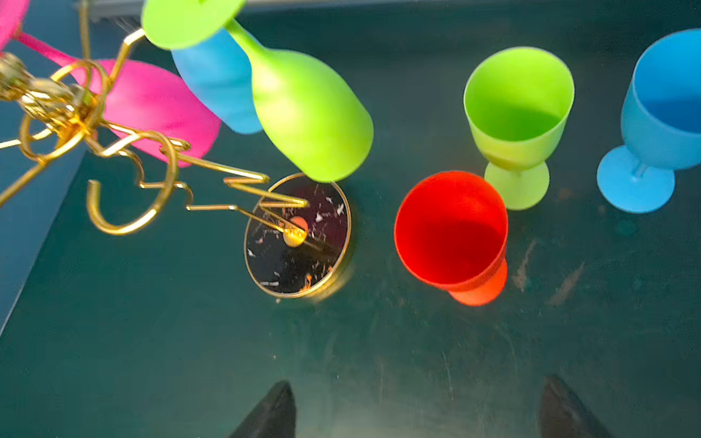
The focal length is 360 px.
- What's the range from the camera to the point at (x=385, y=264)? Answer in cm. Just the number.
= 44.8
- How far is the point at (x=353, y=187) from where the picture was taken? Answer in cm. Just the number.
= 49.5
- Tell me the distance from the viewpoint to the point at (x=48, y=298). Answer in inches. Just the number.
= 26.8
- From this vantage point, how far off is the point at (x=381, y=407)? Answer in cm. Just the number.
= 40.7
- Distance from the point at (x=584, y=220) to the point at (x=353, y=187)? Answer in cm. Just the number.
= 28.7
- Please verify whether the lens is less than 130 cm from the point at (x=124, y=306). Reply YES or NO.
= YES.
